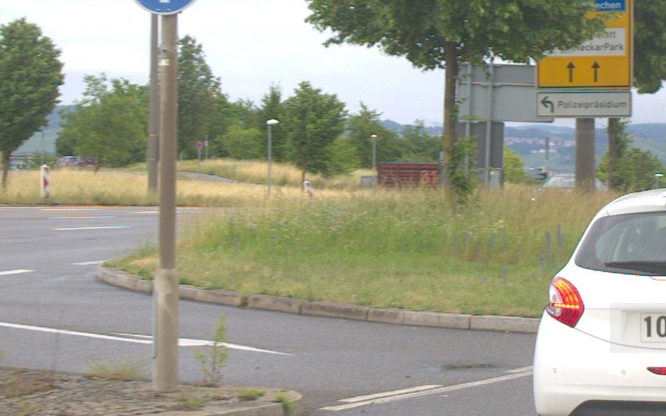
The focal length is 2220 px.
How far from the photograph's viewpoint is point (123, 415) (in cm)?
1295

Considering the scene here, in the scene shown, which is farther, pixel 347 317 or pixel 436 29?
pixel 436 29

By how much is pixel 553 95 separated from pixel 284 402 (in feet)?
105

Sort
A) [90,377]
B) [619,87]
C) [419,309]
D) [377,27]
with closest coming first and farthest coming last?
[90,377]
[419,309]
[377,27]
[619,87]

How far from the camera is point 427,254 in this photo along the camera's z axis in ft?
98.0

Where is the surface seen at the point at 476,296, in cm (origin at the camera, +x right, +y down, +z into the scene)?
(155, 95, 2406)

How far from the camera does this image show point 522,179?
3832cm

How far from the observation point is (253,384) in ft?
53.8

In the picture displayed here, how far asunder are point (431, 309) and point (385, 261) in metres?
5.95

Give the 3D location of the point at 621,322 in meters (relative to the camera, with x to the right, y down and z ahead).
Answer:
(1.43, 0.56, 11.03)

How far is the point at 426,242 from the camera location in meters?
31.0

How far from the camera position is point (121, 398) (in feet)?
45.2

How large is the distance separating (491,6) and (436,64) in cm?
280

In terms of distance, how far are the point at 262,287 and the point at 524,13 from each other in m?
10.2

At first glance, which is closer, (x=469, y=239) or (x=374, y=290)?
(x=374, y=290)

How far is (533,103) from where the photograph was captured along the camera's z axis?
4550 centimetres

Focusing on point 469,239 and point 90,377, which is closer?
point 90,377

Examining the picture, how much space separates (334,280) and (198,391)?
11.5m

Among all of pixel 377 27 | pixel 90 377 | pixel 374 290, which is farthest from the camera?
pixel 377 27

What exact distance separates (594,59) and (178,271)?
52.3 ft

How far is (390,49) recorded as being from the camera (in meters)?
36.5

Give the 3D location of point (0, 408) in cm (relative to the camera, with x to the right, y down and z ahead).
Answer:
(-195, 117, 1299)

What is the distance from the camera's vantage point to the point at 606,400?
36.0 ft
